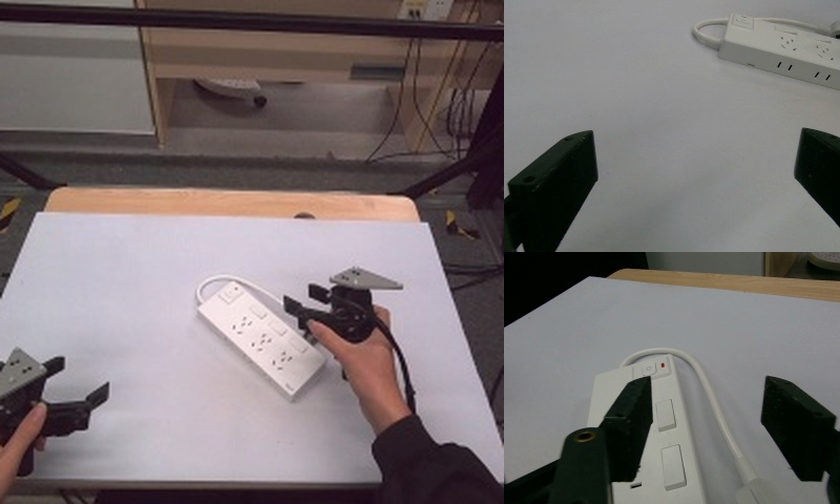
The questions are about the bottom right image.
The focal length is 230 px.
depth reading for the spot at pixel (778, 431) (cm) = 8.7
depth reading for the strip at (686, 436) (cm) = 16.5
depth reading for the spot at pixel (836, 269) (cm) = 133.2
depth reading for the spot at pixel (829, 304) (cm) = 26.7
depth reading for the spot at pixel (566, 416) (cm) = 24.9
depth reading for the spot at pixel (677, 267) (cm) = 149.3
